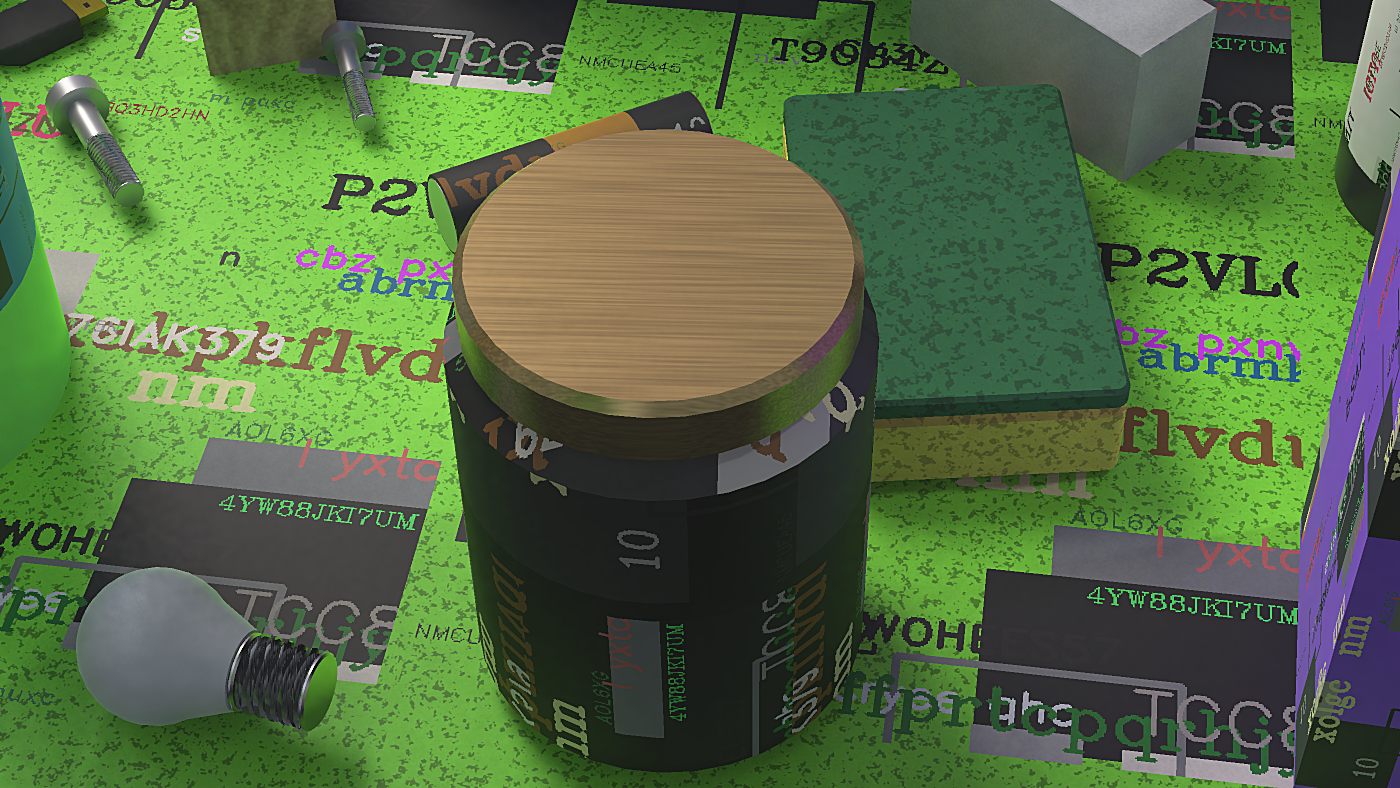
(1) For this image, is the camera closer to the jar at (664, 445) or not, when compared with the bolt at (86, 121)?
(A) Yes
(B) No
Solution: (A)
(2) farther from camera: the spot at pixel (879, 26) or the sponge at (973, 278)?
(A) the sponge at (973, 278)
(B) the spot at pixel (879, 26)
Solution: (B)
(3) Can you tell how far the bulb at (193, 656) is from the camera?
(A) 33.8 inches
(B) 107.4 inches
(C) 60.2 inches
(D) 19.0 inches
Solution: (D)
